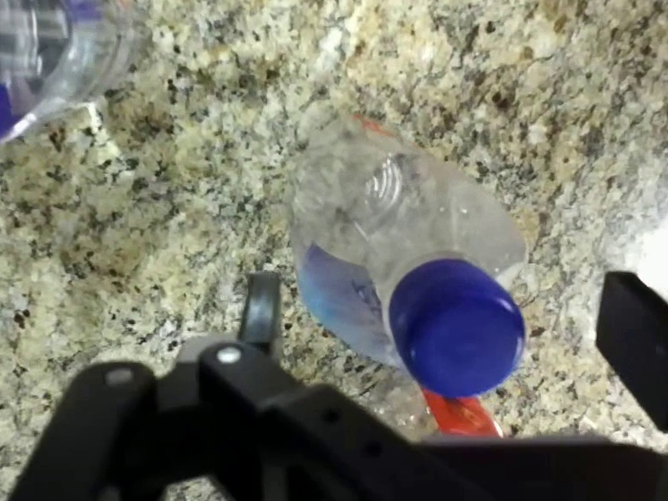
Input: depth of the desk seen at (549, 100)
(in centimetres)
Output: about 31.5 centimetres
Input: At what distance from the camera does point (527, 47) appear, in centimetres?
Output: about 30.5 centimetres
Input: Determine whether point (30, 219) is located at a distance greater than 70 centimetres from the camera. Answer yes or no.
Output: no
Input: If I drew a straight line from point (30, 219) to the desk seen at (549, 100), how long would it be, in centimetres?
Output: about 26.0 centimetres
Input: Distance, point (659, 78) to point (527, 47), in centimetres?
Output: about 7.2 centimetres
Input: Let me know whether point (549, 187) is farther from the camera than 54 centimetres. Answer yes or no.
Output: no
Input: Point (575, 231) — depth, in centimetres?
Output: about 33.9 centimetres
Input: What's the range from the camera to point (659, 78), in centimetres?
Output: about 31.8 centimetres
